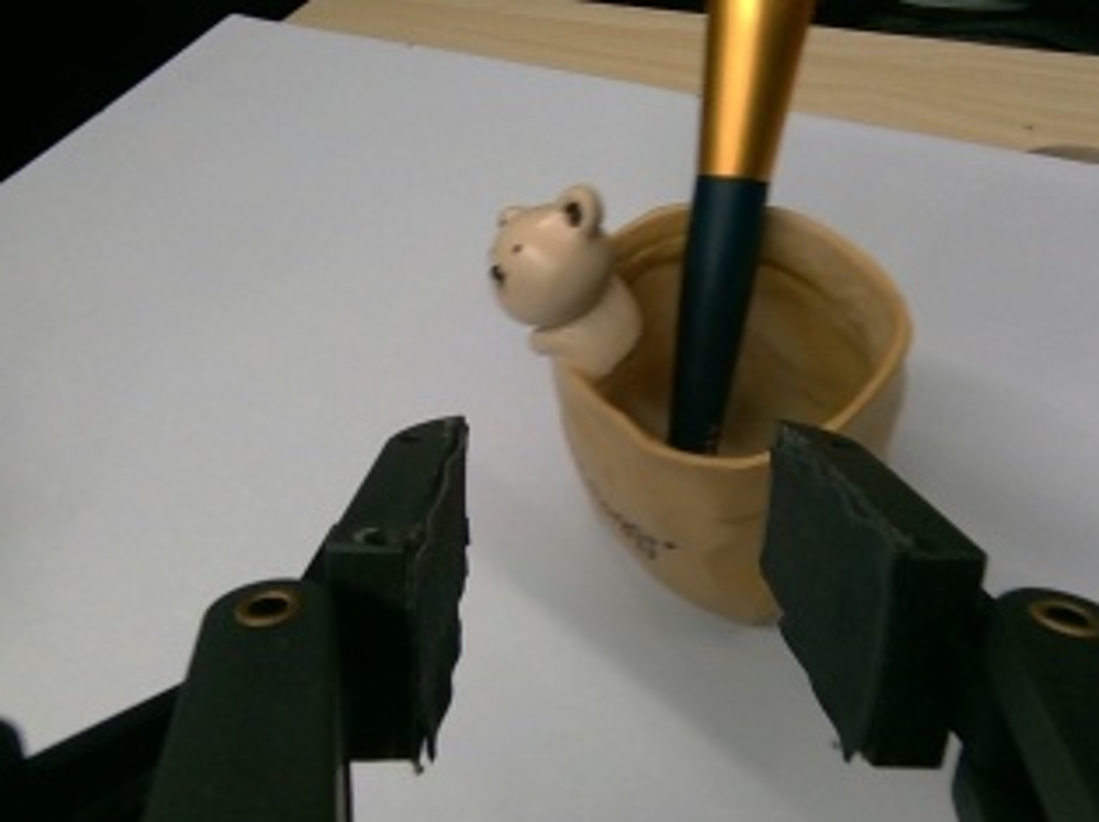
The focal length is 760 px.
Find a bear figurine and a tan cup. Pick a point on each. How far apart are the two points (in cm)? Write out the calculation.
Bear figurine: at (561, 288), depth ≈ 15.3 cm
Tan cup: at (827, 330), depth ≈ 18.1 cm
Offset across the image ≈ 6.4 cm
Depth offset = 18.1 − 15.3 = 2.8 cm
Distance = √(offset across the image² + depth offset²) = √(6.4² + 2.8²) = 7.0 cm
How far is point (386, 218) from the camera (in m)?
0.349
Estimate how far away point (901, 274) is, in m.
0.252
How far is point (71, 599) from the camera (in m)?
0.269
